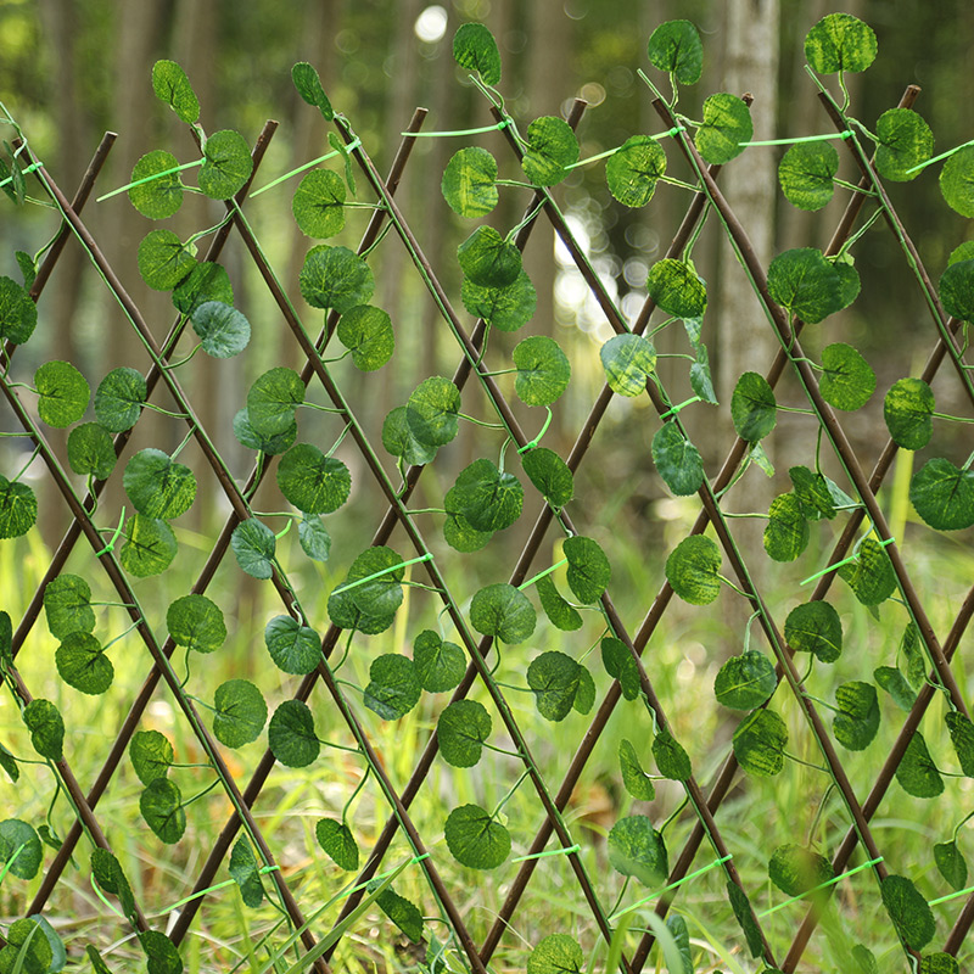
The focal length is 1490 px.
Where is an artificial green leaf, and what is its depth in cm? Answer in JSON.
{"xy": [638, 850], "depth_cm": 114.1}
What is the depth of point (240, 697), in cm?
117.2
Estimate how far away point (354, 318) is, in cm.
112.6
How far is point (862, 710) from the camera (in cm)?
115.5
